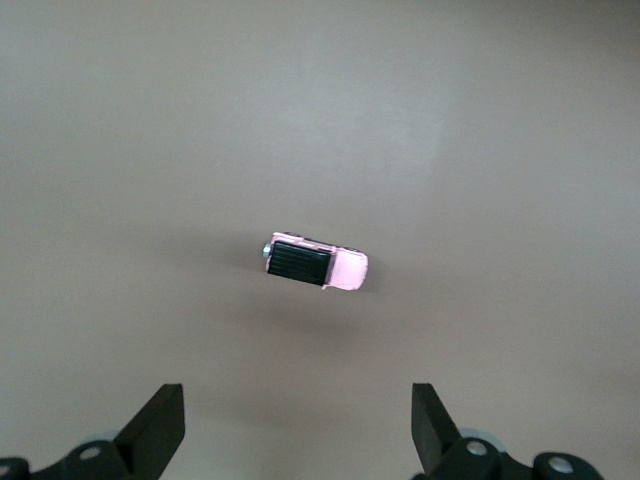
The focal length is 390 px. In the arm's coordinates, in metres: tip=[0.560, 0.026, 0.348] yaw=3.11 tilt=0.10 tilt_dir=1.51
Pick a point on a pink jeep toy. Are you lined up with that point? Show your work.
Pink jeep toy: at (296, 257)
Where the gripper would land: (315, 245)
Offset right in the picture ~ -0.023 m
Offset up in the picture ~ -0.011 m
Picture right, in the arm's axes = (cos(yaw), sin(yaw)) = (cos(3.11), sin(3.11)) = (-1.000, 0.032)
Picture up, in the arm's axes = (-sin(yaw), cos(yaw)) = (-0.032, -1.000)
Move = offset right * picture right + offset up * picture up = -0.023 * (-1.000, 0.032) + (-0.011) * (-0.032, -1.000) = (0.023, 0.010) m
Target = tip + move = (0.560, 0.026) + (0.023, 0.010) = (0.583, 0.036) m
Length of the move = sqrt(0.023**2 + 0.010**2) = 0.025 m
Lined up (within 0.02 m)? 0.025 >= 0.02, so no
